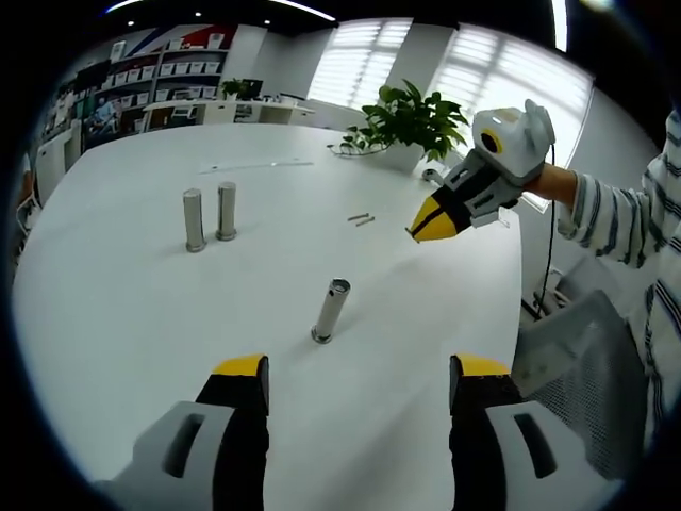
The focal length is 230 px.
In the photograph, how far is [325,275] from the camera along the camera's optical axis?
0.796ft

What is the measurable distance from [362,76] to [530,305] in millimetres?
3759

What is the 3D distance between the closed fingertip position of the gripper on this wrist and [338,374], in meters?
0.06

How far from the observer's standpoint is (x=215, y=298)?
17.1cm

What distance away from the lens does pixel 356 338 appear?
19.4cm

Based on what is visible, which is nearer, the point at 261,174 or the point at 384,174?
the point at 261,174

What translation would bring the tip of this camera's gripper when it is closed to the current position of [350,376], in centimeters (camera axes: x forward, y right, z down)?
(4.7, -0.7, 3.4)

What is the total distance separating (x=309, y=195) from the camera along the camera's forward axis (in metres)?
0.39

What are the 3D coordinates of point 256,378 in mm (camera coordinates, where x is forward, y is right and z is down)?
(80, -42, 51)

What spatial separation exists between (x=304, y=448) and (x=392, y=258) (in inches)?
10.06

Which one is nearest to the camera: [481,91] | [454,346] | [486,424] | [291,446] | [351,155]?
[486,424]

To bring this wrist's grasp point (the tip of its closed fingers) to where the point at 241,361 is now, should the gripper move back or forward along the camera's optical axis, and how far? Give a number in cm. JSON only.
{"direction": "back", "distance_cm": 2.5}

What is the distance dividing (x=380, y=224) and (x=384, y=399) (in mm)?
288

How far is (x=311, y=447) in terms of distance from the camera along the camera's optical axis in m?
0.11

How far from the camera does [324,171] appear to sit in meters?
0.51

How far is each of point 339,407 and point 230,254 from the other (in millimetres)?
184

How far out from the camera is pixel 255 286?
198mm

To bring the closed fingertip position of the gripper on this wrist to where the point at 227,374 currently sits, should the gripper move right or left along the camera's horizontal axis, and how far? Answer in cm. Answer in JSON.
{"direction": "left", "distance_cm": 6.0}

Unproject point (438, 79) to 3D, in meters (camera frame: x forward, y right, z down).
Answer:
(1.855, 0.974, -2.096)

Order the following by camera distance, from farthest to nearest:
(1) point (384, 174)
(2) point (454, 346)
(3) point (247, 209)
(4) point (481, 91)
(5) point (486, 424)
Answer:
(4) point (481, 91) → (1) point (384, 174) → (3) point (247, 209) → (2) point (454, 346) → (5) point (486, 424)

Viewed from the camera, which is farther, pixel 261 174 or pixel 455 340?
pixel 261 174

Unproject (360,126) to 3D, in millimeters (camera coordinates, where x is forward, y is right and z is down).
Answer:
(2831, 74, -1918)

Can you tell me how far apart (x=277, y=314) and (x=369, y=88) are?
3.47 metres

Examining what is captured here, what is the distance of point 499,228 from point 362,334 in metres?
0.80

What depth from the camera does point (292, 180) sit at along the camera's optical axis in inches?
16.27

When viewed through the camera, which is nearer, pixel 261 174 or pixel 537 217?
pixel 261 174

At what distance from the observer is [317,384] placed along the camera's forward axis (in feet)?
0.49
